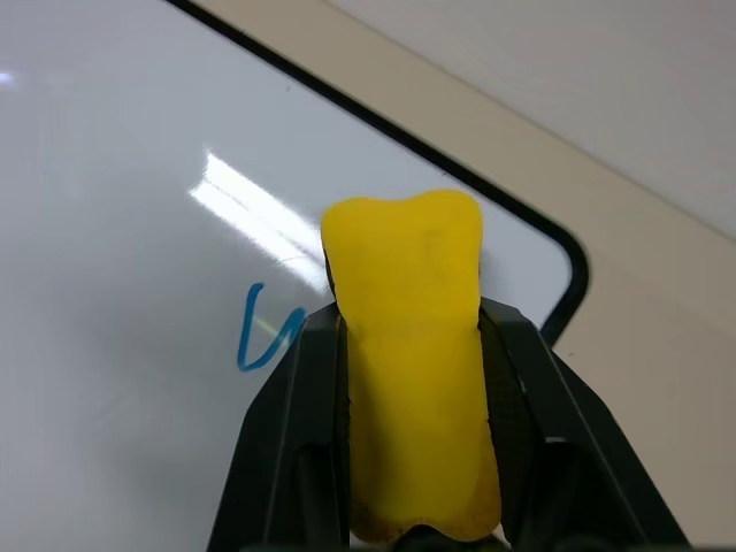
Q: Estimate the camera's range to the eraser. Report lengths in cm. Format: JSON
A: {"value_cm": 9}
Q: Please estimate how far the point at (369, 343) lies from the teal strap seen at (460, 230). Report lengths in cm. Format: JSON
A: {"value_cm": null}
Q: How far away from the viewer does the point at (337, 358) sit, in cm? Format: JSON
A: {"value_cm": 8}
